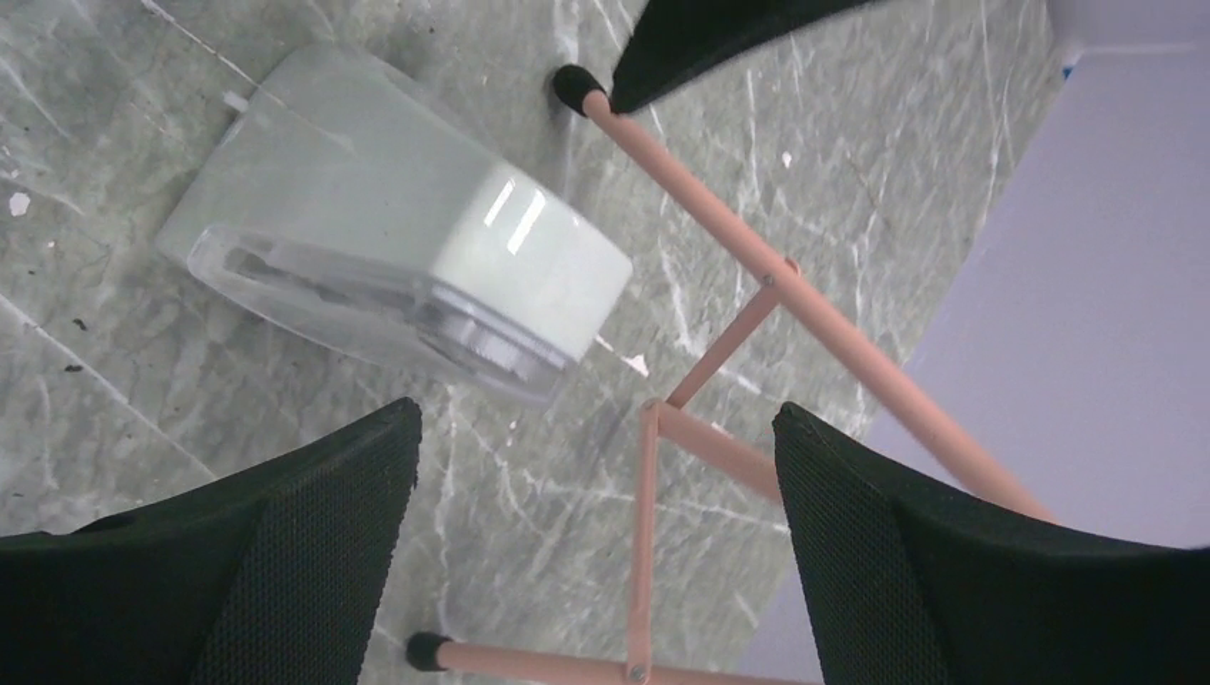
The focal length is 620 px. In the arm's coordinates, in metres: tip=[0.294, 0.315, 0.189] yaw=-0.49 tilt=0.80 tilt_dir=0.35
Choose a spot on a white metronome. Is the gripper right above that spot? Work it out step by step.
White metronome: at (438, 267)
Where the gripper would land: (387, 282)
Offset right in the image ≈ -0.037 m (measured parallel to the ground, though from here the point appears right of the landing spot)
Offset up in the image ≈ 0.042 m
Image right, in the arm's axes = (cos(yaw), sin(yaw)) = (cos(-0.49), sin(-0.49)) = (0.882, -0.471)
Image up, in the arm's axes = (-sin(yaw), cos(yaw)) = (0.471, 0.882)
Move = offset right × image right + offset up × image up = -0.037 × (0.882, -0.471) + 0.042 × (0.471, 0.882) = (-0.013, 0.054) m
Goal = tip + move = (0.294, 0.315) + (-0.013, 0.054) = (0.281, 0.369) m
Length of the move = √((-0.013)² + 0.054²) = 0.056 m
Lined up (within 0.02 m)? 0.056 ≥ 0.02, so no
